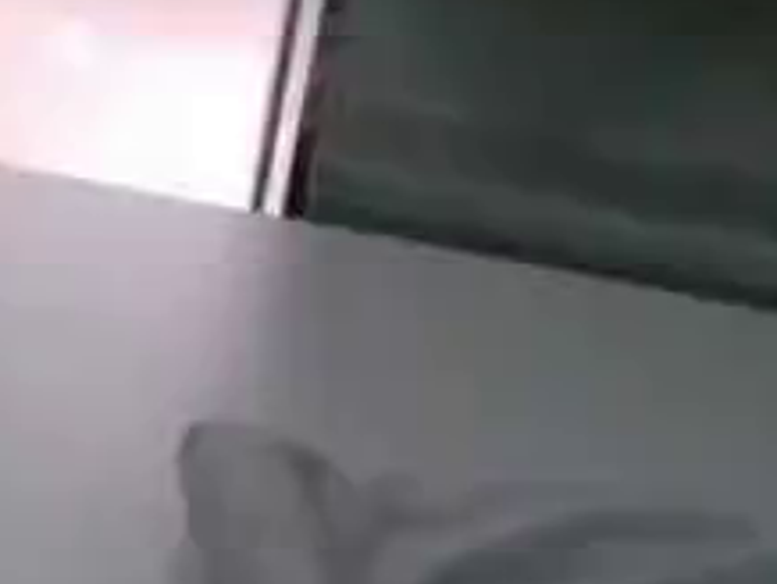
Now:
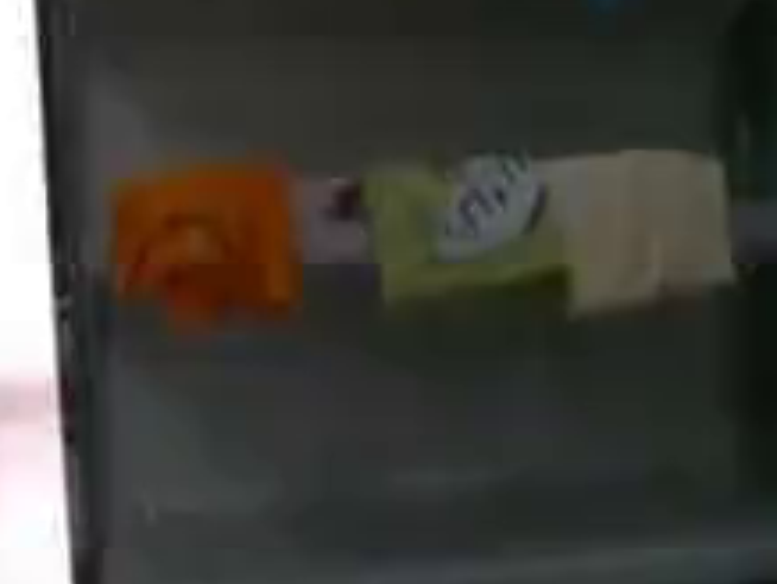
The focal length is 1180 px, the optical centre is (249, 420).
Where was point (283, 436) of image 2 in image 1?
[505, 57]
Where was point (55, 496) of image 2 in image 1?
[251, 63]
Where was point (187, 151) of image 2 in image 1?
out of view
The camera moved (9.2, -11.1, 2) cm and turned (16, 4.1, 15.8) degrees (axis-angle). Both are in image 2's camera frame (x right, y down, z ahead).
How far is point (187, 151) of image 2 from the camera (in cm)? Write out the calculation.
In image 1: out of view, so can't triangulate
Depth ≈ 152.8 cm
